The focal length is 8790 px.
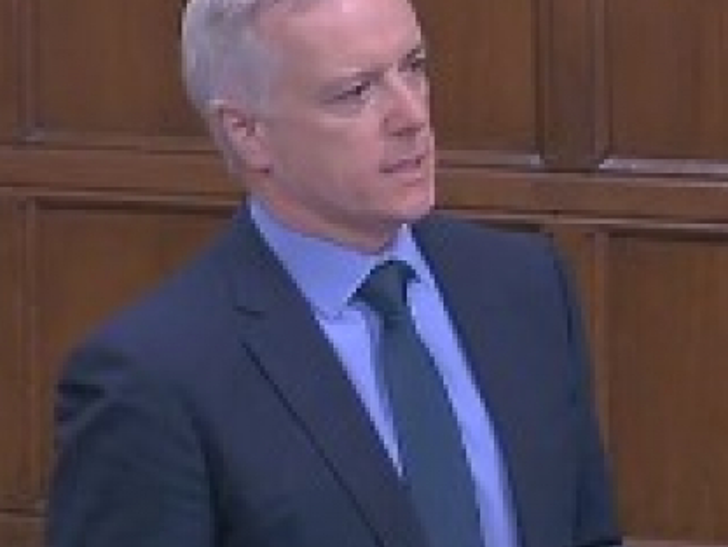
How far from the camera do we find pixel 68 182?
12588 mm

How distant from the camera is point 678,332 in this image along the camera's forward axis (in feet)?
39.6

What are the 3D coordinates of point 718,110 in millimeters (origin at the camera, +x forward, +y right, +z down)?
(11955, 482, -221)

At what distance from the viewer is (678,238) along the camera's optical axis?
39.5ft

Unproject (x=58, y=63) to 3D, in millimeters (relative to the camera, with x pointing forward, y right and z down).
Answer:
(12581, -437, -300)

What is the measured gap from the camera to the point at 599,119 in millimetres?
12064

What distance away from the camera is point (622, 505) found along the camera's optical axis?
12.2m

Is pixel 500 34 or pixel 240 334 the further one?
pixel 500 34

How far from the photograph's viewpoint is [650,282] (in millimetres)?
12086

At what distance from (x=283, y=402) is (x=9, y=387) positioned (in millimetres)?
5226

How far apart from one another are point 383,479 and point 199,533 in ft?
0.68

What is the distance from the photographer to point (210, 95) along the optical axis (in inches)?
303

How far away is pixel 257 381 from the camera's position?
7.54 m

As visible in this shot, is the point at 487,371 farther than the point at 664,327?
No

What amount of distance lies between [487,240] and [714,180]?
3933mm

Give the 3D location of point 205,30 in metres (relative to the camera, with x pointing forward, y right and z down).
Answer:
(7.62, -0.14, -0.21)

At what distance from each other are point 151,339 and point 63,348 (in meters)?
5.22

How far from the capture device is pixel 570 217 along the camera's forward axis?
12.1 metres

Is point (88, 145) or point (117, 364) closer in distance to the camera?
point (117, 364)

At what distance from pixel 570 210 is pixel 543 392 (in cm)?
424

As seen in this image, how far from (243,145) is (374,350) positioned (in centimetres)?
21
